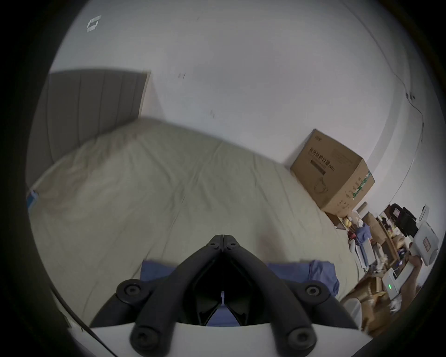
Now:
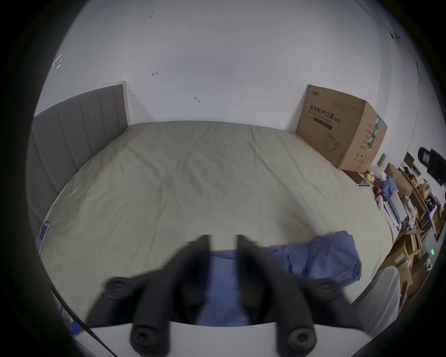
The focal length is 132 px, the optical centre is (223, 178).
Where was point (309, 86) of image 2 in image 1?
[314, 130]
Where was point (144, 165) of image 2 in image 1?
[156, 167]
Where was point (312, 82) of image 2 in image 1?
[318, 128]
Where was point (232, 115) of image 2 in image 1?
[239, 138]
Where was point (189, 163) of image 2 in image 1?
[200, 177]
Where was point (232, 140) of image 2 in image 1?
[237, 164]
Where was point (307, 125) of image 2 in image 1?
[303, 165]
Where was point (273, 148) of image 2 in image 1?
[270, 180]
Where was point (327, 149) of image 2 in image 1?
[315, 190]
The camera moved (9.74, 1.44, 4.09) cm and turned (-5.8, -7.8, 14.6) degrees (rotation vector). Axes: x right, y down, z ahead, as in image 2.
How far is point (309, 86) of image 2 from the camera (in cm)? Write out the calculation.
Match in image 1: (314, 130)
Lens distortion: too large to triangulate
Depth by eye ≈ 79.4 cm
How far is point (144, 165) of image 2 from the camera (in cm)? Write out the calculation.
Match in image 1: (156, 167)
Lens distortion: too large to triangulate
Depth by eye ≈ 43.7 cm
